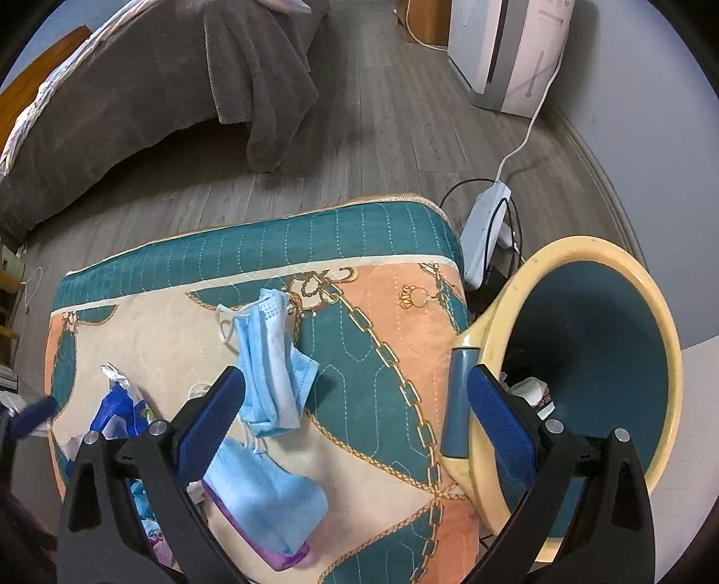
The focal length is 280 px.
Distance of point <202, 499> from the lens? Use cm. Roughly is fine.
Approx. 14 cm

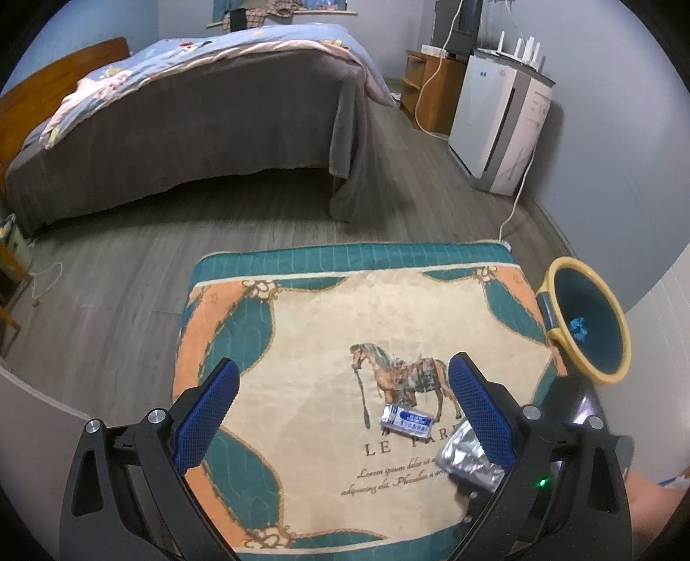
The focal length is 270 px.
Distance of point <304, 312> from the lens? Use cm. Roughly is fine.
Approx. 32 cm

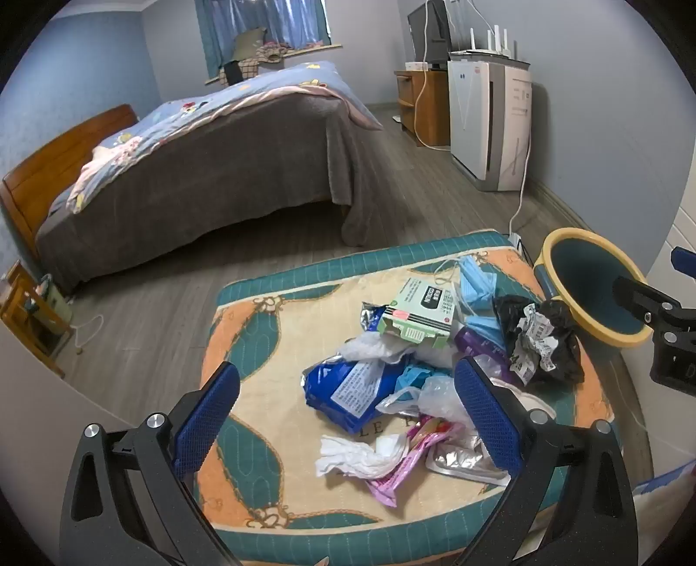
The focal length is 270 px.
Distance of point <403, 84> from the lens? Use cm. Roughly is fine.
Approx. 135 cm

